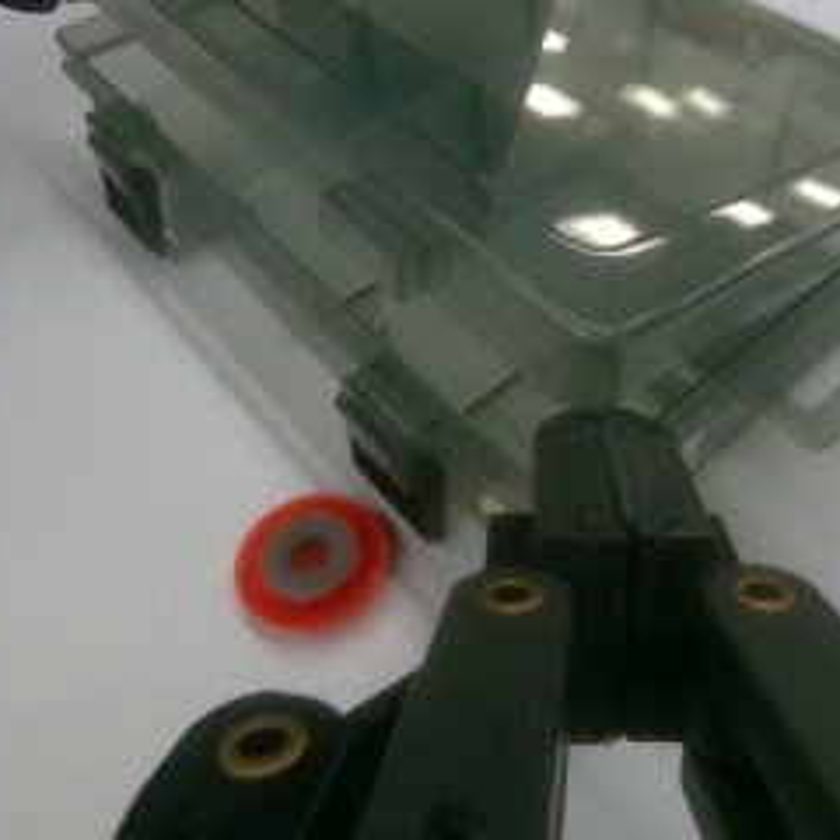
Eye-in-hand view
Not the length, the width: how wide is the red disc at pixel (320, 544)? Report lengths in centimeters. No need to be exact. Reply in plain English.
Somewhere near 3 cm.
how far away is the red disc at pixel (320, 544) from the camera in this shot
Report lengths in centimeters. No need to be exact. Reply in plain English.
Its depth is about 15 cm.
